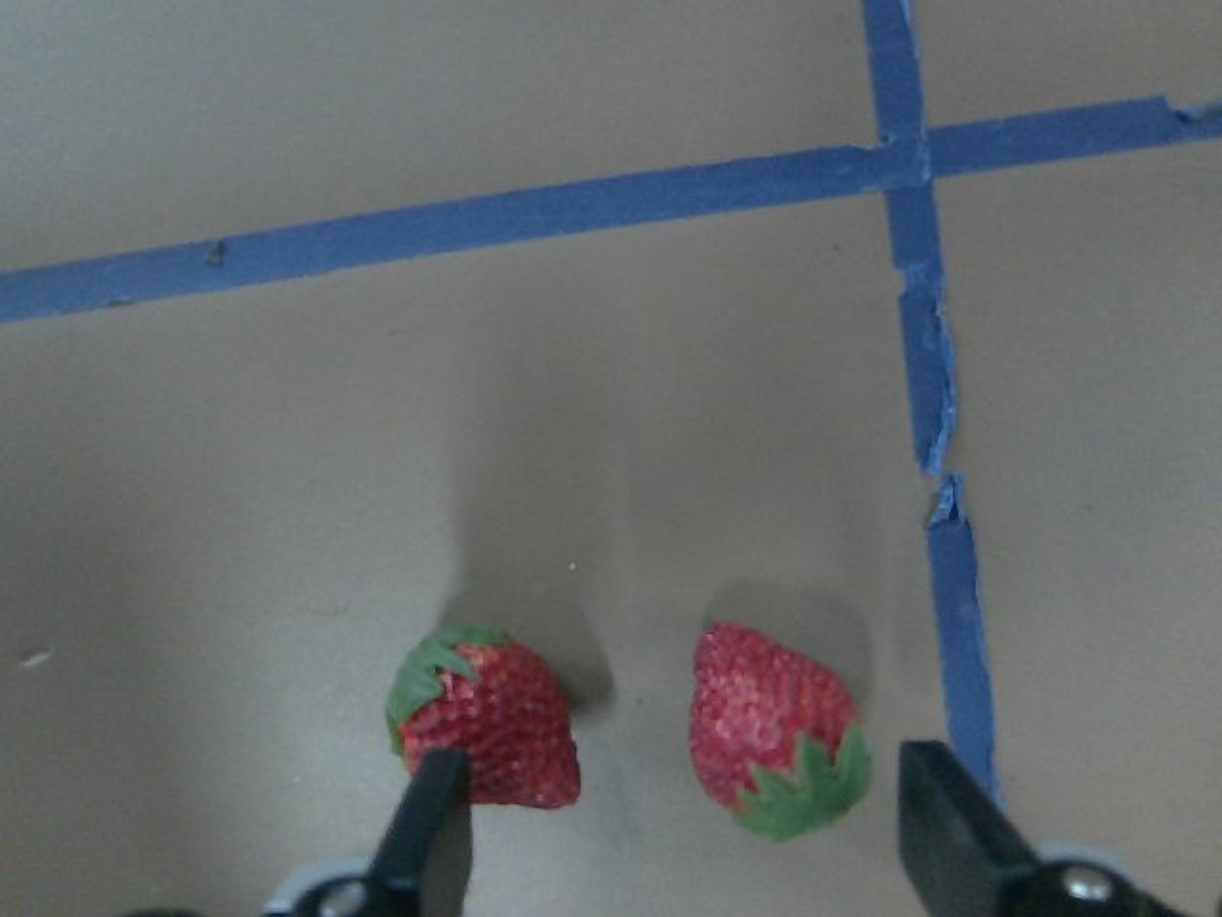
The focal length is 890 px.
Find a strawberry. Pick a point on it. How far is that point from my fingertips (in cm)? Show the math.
Where the fingertips would meet: at (681, 780), depth ≈ 16.0 cm
Strawberry: at (472, 692), depth ≈ 15.5 cm
Forward = object depth - fingertip depth = 15.5 - 16.0 = -0.5 cm
Right of the fingertips ≈ -3.7 cm
Down from the fingertips ≈ -1.7 cm
Distance = √(forward² + right² + down²) = √((-0.5)² + (-3.7)² + (-1.7)²) = 4.1 cm
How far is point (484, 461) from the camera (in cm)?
17.9
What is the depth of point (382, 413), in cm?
17.8
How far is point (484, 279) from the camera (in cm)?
17.7
